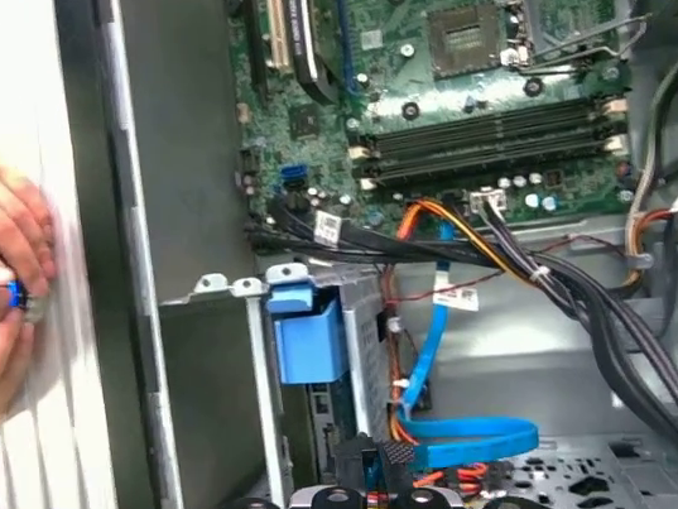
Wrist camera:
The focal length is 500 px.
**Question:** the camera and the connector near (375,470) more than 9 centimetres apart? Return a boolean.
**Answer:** True

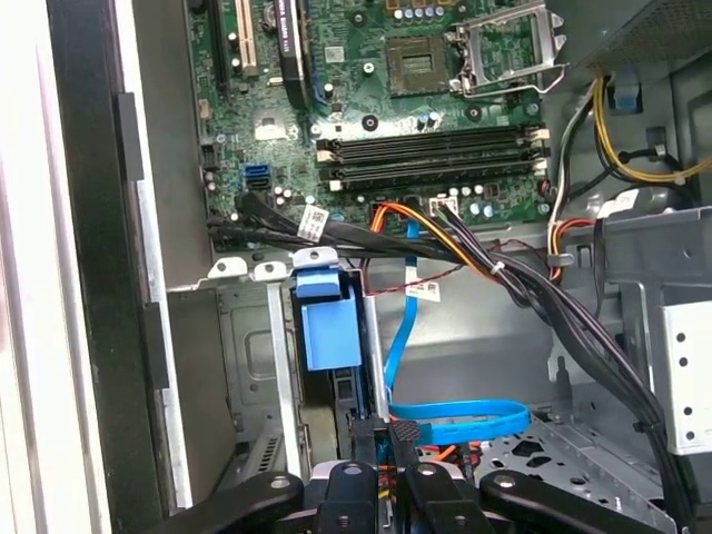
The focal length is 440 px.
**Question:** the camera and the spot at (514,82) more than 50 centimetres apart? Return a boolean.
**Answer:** False

